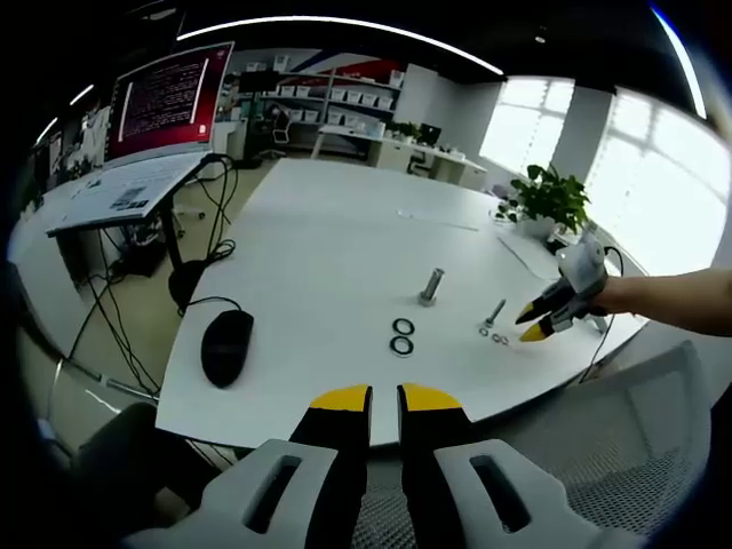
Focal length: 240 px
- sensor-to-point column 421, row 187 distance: 105.5 centimeters
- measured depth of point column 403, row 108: 447.6 centimeters
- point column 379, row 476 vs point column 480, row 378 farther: point column 480, row 378
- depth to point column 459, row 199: 105.1 centimeters
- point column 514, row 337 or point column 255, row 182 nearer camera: point column 514, row 337
